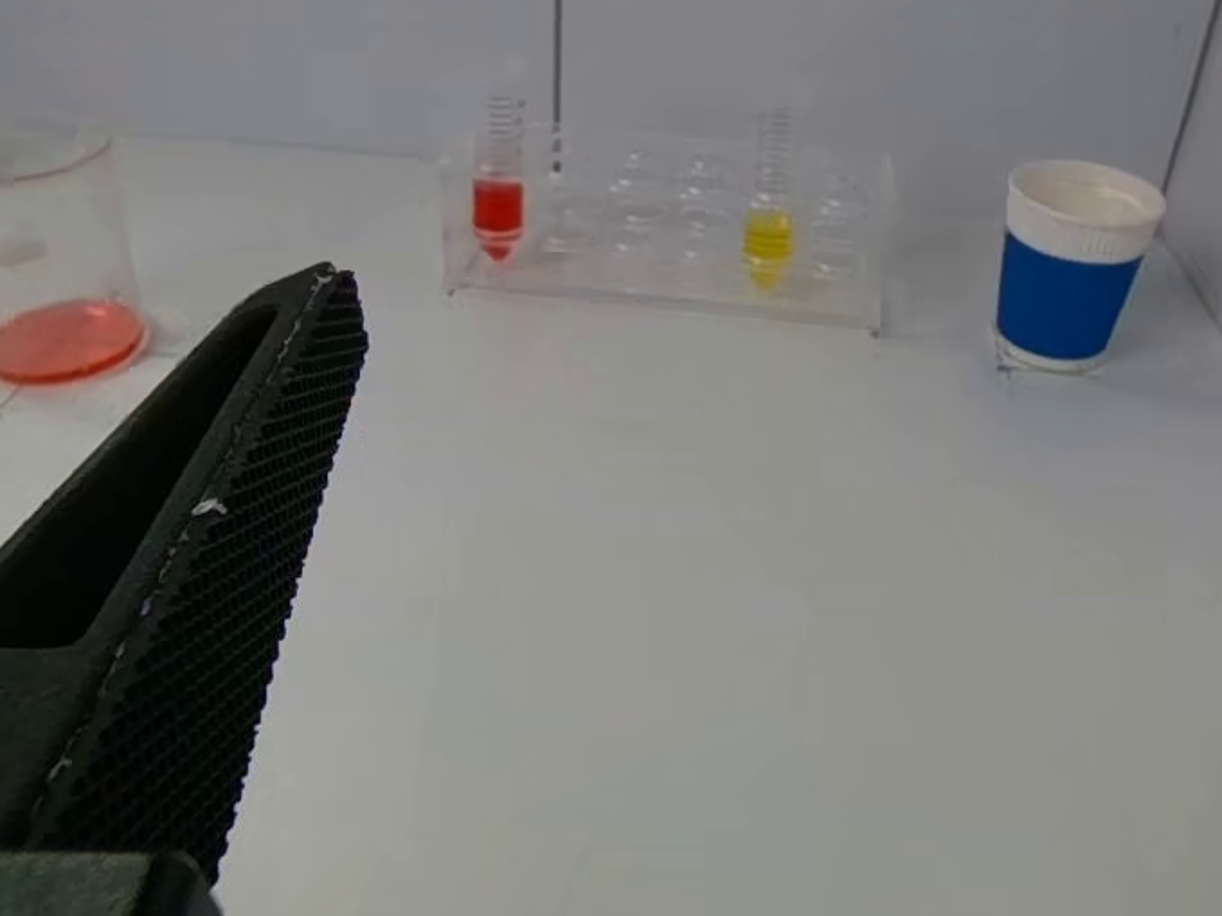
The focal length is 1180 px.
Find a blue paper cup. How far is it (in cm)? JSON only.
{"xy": [1086, 209], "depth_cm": 60.5}
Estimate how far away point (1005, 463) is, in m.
0.531
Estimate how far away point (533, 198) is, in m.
0.639
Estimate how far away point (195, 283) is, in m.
0.614
